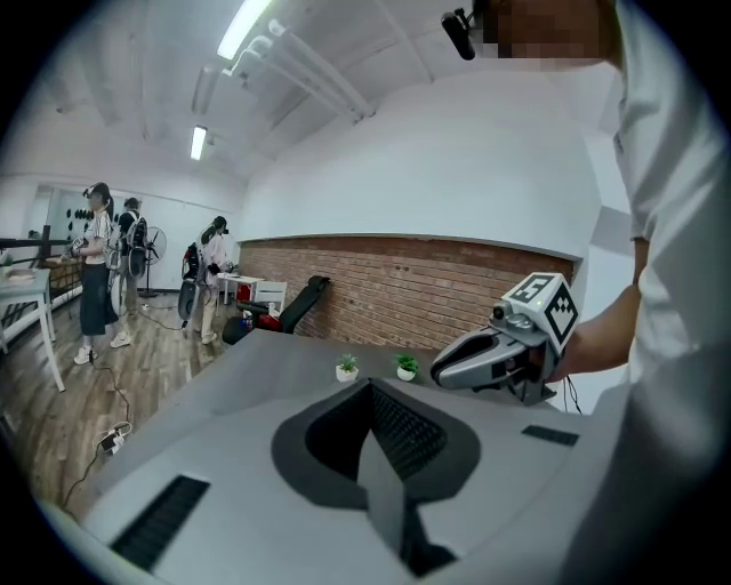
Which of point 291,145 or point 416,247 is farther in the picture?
point 291,145

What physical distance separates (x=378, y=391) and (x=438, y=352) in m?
0.93

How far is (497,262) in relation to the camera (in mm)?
894

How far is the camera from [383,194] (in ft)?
4.04

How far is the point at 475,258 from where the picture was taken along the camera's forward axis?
3.192ft

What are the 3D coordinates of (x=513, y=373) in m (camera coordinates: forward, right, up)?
(0.154, 0.173, -0.093)

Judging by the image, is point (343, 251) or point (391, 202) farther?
point (343, 251)

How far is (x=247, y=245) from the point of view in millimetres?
3524

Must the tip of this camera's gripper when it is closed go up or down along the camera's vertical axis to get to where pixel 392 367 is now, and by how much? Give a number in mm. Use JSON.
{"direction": "down", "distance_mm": 243}

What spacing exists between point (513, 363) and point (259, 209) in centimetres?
384.6

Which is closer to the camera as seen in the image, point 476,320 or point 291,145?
point 476,320

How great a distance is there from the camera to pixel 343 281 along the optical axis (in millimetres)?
1630

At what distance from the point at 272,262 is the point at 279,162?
6.240 ft

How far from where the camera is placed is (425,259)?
1.17 metres

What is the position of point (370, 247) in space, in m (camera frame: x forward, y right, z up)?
(1.455, 0.047, 0.400)

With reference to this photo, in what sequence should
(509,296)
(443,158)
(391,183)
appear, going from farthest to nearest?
(391,183) > (443,158) > (509,296)

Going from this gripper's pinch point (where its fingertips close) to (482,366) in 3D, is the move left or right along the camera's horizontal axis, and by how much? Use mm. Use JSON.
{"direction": "right", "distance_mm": 118}

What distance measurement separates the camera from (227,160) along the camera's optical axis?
266.5 cm

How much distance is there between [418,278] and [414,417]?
120.4 centimetres

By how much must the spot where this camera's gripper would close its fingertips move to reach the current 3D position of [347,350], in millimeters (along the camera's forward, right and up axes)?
(639, -86, -201)

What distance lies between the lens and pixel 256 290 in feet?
5.69

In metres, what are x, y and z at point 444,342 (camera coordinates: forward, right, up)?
(1.074, 0.535, -0.327)

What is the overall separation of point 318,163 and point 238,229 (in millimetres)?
3287

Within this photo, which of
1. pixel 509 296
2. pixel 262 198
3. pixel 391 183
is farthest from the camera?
pixel 262 198

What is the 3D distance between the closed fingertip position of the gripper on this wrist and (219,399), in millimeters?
448

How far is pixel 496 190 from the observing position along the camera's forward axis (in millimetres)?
770

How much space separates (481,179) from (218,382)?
4.964 ft
